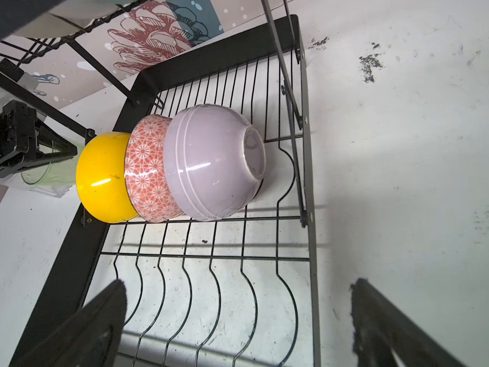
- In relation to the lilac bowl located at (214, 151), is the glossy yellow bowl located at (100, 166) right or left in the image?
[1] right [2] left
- [2] left
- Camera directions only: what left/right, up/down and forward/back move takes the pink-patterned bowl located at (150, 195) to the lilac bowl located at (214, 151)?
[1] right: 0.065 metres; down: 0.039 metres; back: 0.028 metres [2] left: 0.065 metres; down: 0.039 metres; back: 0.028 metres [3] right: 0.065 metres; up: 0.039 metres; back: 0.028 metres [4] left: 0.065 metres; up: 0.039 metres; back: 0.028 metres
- [3] right: 0.065 metres; up: 0.039 metres; back: 0.028 metres
